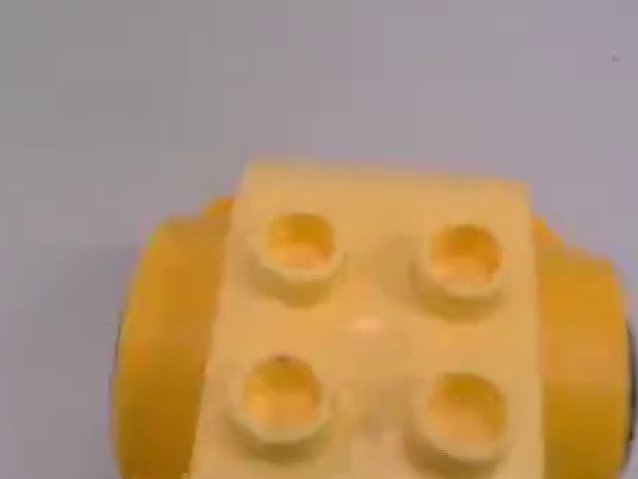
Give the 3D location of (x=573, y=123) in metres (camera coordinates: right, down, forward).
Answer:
(0.047, -0.021, 0.149)

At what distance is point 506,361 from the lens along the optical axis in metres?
0.077

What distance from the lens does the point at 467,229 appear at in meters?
0.084

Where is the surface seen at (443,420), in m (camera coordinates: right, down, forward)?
(0.012, 0.017, 0.074)

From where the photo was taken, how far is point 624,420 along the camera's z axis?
0.276ft

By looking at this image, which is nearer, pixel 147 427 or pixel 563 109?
pixel 147 427

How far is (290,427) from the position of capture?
7.3cm

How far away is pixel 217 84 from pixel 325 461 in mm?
98

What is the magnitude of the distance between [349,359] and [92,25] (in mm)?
112

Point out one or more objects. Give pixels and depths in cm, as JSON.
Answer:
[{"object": "pale yellow block", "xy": [374, 351], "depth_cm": 7.7}, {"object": "car", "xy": [168, 374], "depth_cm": 8.5}]

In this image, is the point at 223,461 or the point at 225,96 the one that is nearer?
the point at 223,461

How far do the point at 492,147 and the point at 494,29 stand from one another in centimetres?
3.1

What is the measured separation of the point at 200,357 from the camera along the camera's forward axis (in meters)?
0.084

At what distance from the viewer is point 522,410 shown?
0.244ft

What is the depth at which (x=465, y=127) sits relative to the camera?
0.486 feet

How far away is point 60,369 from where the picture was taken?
0.389 feet

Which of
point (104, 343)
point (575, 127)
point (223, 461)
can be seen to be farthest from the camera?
point (575, 127)
